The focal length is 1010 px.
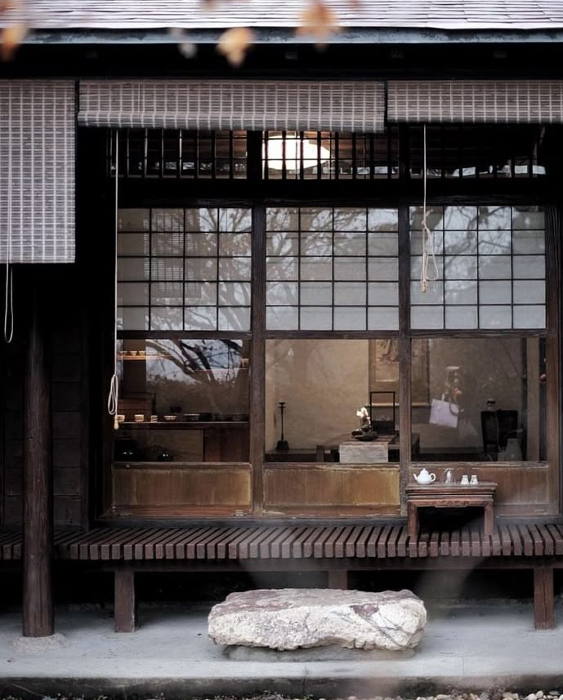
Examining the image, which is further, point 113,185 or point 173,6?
point 113,185

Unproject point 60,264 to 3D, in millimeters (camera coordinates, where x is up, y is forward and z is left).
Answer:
(668, 7822, 1723)

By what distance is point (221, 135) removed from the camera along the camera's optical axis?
9.37 m

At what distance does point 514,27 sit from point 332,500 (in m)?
4.36

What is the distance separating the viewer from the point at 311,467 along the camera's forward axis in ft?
30.2

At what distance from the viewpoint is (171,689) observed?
7026mm

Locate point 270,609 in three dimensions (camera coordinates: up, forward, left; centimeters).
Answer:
(-189, 731, 8)

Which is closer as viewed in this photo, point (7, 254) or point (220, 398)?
point (7, 254)

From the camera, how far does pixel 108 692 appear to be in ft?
23.1

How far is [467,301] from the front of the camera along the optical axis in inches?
364

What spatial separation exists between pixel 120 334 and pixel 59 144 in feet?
7.79

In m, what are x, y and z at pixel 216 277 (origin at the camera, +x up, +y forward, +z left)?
(0.67, 9.34, 0.61)

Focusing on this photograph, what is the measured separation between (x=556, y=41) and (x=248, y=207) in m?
3.31

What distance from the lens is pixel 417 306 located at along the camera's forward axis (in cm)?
925

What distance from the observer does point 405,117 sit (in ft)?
24.4

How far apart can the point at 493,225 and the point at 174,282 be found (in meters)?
3.00

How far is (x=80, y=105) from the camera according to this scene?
24.5 ft

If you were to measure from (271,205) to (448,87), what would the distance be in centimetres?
238

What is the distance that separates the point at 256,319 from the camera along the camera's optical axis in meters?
9.27

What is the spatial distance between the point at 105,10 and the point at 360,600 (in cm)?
483

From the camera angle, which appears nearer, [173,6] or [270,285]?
[173,6]
